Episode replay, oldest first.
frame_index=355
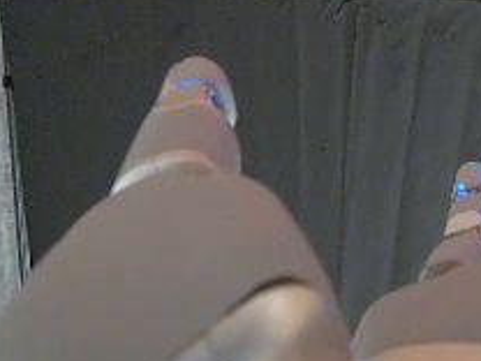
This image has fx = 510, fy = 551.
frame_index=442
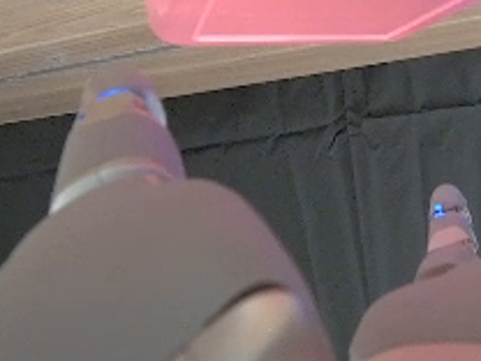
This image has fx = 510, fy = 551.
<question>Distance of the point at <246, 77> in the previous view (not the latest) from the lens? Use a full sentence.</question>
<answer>The point at <246, 77> in the previous view (not the latest) sits 905 millimetres from the camera.</answer>
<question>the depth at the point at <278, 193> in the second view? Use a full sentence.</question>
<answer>The estimated depth of the point at <278, 193> in the second view from the camera is 849 millimetres.</answer>
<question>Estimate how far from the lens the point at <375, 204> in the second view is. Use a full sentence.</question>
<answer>The point at <375, 204> in the second view is at a depth of 779 millimetres.</answer>
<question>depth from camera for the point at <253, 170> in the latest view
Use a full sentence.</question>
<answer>The z-distance from the camera to the point at <253, 170> in the latest view is 862 millimetres.</answer>
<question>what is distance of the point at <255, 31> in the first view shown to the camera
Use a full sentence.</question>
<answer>The depth of the point at <255, 31> in the first view shown is 868 millimetres.</answer>
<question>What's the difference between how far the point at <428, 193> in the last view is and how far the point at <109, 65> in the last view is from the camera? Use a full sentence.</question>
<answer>Along the optical axis, the point at <428, 193> in the last view lies beyond the point at <109, 65> in the last view by 180 millimetres.</answer>
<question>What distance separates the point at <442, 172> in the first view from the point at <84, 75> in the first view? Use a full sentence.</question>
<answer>In the real scene, the point at <442, 172> in the first view and the point at <84, 75> in the first view are separated by 720 millimetres, point to point.</answer>
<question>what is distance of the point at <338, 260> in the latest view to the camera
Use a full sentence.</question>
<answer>The z-distance from the camera to the point at <338, 260> in the latest view is 827 millimetres.</answer>
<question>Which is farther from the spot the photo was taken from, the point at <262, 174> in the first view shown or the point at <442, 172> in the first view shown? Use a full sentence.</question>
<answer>Looking at the point at <262, 174> in the first view shown and the point at <442, 172> in the first view shown, the one further back is the point at <262, 174> in the first view shown.</answer>
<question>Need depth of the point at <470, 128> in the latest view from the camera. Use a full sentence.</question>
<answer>The camera sees the point at <470, 128> in the latest view at a depth of 687 millimetres.</answer>
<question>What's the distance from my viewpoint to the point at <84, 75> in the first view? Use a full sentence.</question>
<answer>The distance from the camera to the point at <84, 75> in the first view is 1110 millimetres.</answer>
